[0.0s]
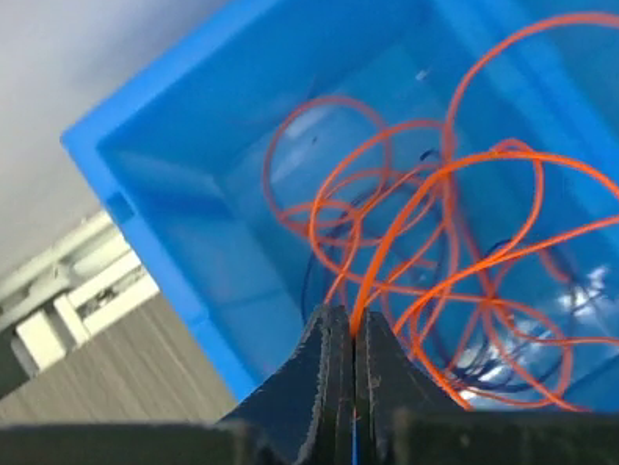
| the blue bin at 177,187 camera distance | 0.284 meters |
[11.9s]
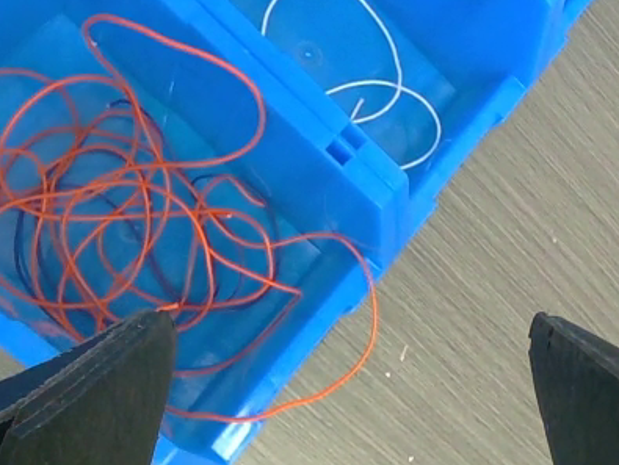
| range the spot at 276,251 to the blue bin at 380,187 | 0.111 meters |
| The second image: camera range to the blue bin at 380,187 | 0.276 meters |
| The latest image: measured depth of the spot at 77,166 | 0.346 meters |
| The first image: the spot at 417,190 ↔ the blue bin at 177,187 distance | 0.120 meters |
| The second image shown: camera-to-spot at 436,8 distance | 0.376 meters |
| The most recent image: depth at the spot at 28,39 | 0.341 meters |
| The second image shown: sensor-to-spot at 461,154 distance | 0.357 meters |
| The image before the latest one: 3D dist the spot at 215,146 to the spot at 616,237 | 0.189 meters |
